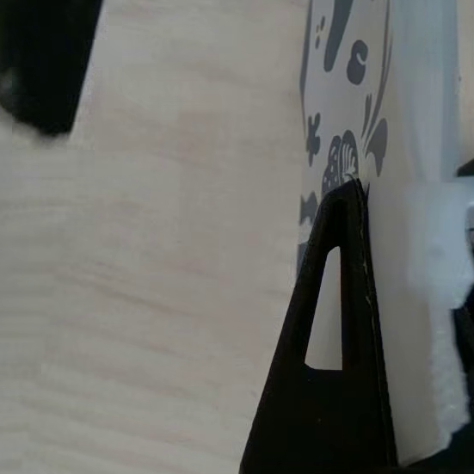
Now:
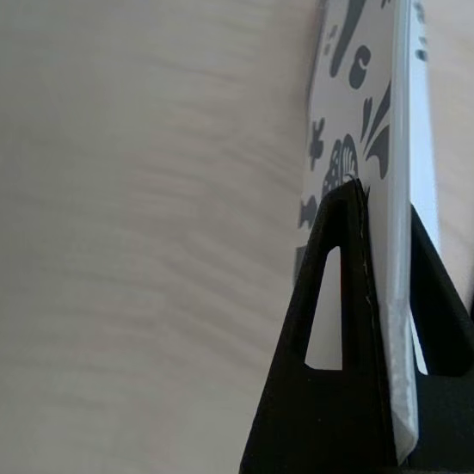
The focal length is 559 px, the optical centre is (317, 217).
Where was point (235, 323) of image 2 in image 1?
[100, 446]
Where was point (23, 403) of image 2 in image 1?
out of view
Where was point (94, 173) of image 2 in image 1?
out of view
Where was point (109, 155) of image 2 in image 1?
out of view
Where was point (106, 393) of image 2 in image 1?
out of view
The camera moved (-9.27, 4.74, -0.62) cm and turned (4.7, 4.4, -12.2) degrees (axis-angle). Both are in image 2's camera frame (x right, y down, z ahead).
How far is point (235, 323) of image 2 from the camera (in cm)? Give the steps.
Same point in image 1: (100, 446)
Lens distortion: small
Corrected for the turn = (100, 446) rotated by (-4.7, -4.4, 12.2) degrees = (-12, 451)
Shift in x = -12 − 235 = -247 px
Pixels from centre = -12 − 317 = -329 px
Depth = (focal length × move right − pixels from centre × move ahead) ÷ shift = (559 × (-9.27) − (-329) × (-0.62)) ÷ (-247) = (-5181.93 − 203.98) ÷ (-247) = -5385.91 ÷ (-247) = 21.8 cm
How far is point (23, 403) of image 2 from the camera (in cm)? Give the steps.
Same point in image 1: out of view, so can't triangulate
Estimated depth ≈ 19.1 cm
